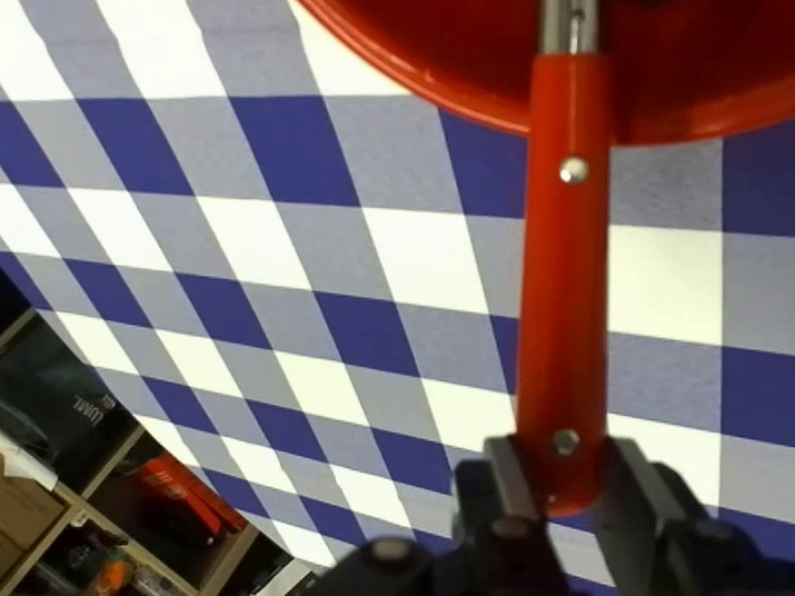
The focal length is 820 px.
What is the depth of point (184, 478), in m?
1.923
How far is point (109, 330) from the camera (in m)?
0.462
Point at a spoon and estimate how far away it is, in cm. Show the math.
Pixel: (564, 278)
Edges: (524, 256), (607, 259)
Apparent span = sqrt((607 - 524)^2 + (259 - 256)^2) = 83 px
Real span: about 1.6 cm
Depth = focal length * real span / apparent span = 820 * 1.6 / 83 = 15.8 cm
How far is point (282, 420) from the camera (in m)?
0.438
